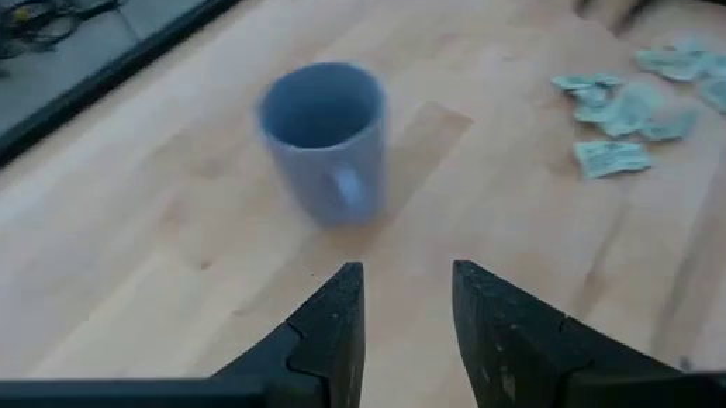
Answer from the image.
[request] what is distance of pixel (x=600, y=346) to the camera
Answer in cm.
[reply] 6.5 centimeters
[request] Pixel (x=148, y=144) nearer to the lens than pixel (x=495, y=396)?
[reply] no
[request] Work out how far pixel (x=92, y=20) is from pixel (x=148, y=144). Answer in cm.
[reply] 239.4 centimeters
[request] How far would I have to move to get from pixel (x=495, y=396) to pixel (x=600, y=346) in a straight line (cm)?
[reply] 2.3 centimeters
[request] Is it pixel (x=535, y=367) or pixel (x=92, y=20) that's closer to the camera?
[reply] pixel (x=535, y=367)
